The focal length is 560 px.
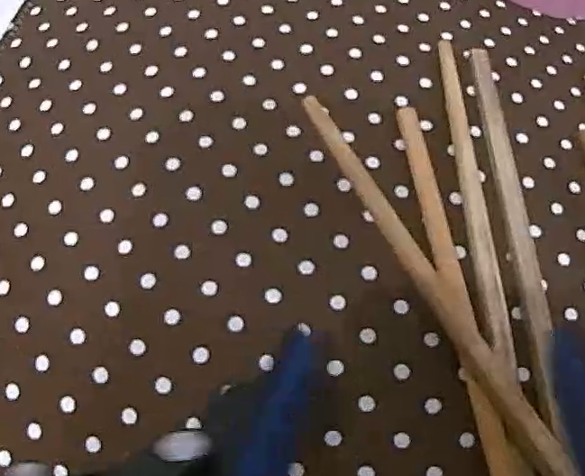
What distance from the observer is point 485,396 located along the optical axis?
125mm

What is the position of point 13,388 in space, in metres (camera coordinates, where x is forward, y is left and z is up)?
(0.124, 0.072, -0.037)

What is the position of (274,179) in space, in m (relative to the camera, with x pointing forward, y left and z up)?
(0.152, 0.005, 0.016)

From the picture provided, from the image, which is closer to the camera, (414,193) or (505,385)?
(505,385)

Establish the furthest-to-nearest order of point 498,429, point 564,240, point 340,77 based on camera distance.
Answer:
1. point 340,77
2. point 564,240
3. point 498,429

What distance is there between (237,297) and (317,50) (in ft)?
0.282

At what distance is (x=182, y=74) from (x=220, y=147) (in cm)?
3.1

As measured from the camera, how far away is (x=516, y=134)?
16.4 centimetres

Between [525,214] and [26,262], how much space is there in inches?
5.45

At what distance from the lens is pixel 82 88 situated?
0.163 m

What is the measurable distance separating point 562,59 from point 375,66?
7.4 cm

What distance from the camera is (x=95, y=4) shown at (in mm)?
179

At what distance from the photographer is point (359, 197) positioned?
15.0cm

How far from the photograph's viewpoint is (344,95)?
0.168 m

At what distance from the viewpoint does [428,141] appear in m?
0.160

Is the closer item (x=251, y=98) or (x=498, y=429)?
(x=498, y=429)

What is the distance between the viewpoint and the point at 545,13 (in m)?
0.190

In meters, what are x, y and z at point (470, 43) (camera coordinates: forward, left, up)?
(0.180, -0.061, 0.069)

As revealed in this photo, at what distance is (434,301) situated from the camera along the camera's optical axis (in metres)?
0.135

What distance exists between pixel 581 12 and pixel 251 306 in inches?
6.78

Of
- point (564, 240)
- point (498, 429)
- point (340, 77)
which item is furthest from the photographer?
point (340, 77)

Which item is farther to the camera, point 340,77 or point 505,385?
point 340,77

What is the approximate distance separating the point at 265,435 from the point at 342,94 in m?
0.111
